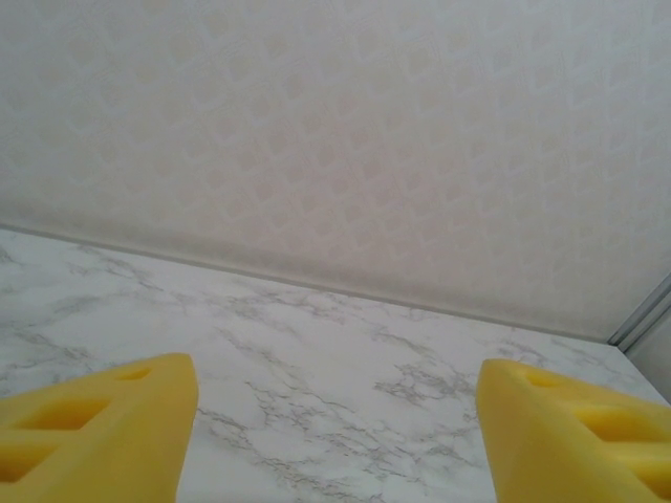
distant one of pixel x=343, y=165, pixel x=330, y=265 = pixel x=330, y=265
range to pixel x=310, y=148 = 52 cm
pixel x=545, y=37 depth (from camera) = 48 cm
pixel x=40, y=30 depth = 42 cm
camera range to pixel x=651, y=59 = 51 cm
